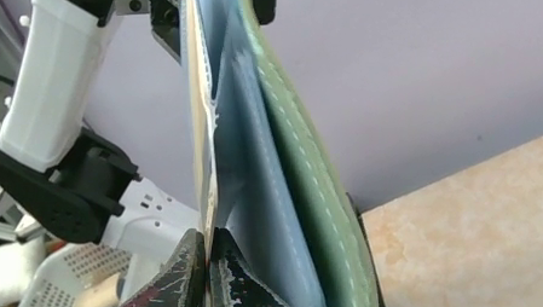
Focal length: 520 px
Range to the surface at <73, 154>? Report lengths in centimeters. 48.3
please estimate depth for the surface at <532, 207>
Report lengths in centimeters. 65.3
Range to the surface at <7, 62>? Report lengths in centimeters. 71.2
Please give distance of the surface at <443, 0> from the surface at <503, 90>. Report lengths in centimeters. 16.2
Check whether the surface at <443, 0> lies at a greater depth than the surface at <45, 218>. yes
